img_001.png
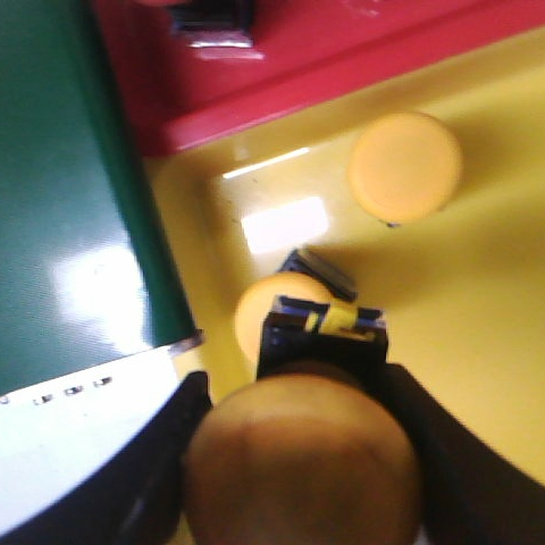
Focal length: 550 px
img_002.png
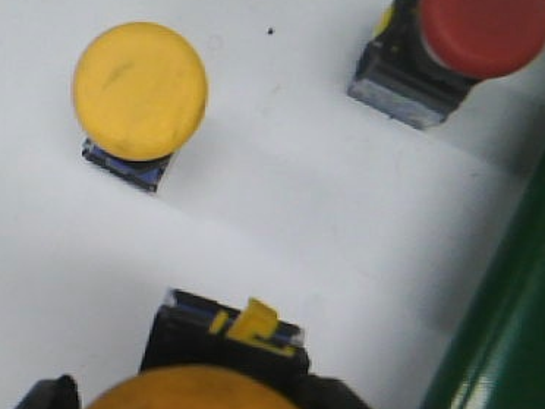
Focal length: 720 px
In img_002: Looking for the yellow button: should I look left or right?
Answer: left
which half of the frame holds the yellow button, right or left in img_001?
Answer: right
